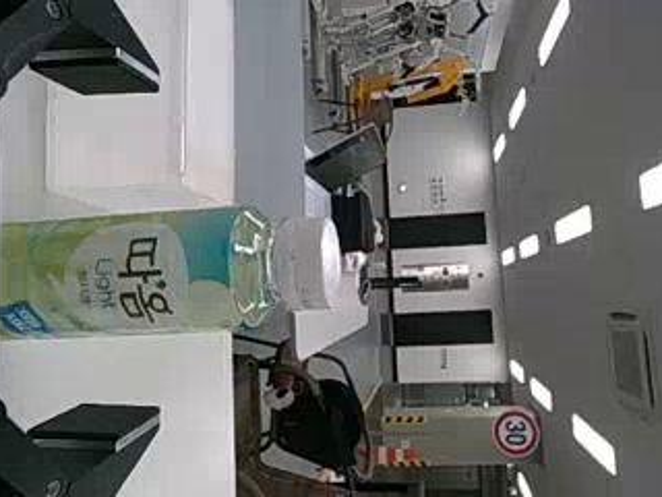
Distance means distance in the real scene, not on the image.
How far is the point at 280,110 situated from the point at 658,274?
345.7cm

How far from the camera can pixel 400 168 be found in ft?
20.742

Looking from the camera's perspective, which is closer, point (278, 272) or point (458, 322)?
point (278, 272)

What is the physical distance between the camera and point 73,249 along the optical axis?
194mm

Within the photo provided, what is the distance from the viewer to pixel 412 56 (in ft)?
16.060

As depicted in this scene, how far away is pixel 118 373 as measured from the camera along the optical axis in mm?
342

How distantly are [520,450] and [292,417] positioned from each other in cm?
347.8

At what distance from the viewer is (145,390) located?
37.2cm

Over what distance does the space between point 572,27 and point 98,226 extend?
5346 mm

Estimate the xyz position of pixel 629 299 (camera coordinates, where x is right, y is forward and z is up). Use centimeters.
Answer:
(243.5, 342.9, -41.4)

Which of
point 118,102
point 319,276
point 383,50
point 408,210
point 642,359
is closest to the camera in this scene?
point 319,276

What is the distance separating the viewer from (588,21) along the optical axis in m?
3.956

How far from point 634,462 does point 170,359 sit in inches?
171.80

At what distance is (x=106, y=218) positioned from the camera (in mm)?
204

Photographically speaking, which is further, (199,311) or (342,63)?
(342,63)

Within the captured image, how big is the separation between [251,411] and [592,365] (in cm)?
395.1

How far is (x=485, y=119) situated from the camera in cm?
624.7

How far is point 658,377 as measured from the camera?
3.044 m

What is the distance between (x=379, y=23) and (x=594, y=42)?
202.7cm

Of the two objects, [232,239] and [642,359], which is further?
[642,359]

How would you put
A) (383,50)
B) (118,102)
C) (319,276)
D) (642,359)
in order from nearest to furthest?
(319,276), (118,102), (642,359), (383,50)

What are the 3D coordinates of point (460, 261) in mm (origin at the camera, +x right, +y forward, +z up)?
(1867, 6318, -193)

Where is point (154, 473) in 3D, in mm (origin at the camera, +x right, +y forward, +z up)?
(-140, 373, -180)
